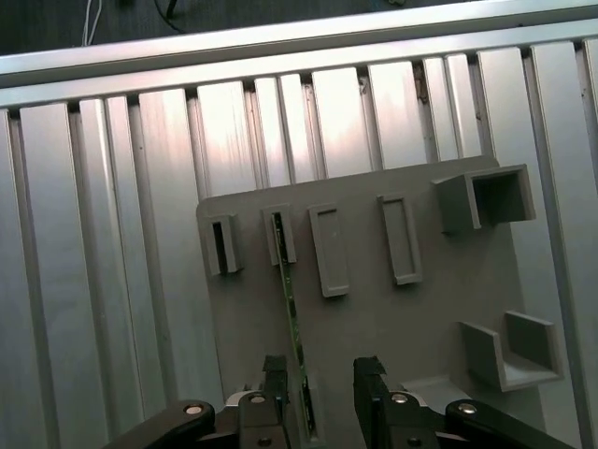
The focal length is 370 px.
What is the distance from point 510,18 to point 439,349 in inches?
9.37

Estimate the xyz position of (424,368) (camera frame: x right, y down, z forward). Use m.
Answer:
(0.084, 0.091, 0.244)

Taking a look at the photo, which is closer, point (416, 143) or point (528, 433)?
point (528, 433)

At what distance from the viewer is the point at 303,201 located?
243 millimetres

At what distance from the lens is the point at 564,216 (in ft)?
0.846

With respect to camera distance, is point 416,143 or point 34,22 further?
point 34,22

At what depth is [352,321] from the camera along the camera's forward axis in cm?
24.2

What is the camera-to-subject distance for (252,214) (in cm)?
24.3

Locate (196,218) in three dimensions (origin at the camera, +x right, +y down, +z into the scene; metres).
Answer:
(-0.066, -0.008, 0.243)

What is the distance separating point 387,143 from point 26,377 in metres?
0.287

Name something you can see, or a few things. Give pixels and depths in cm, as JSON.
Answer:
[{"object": "grey holder tray", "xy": [420, 327], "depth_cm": 24.4}]

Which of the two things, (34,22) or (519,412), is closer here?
(519,412)

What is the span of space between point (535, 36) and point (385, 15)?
0.359 ft

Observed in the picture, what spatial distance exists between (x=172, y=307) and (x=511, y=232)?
23.7 cm

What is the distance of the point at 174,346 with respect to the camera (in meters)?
0.245

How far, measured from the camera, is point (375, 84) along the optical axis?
256 millimetres

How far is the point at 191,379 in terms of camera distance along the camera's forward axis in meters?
0.244

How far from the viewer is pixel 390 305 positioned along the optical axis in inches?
9.59
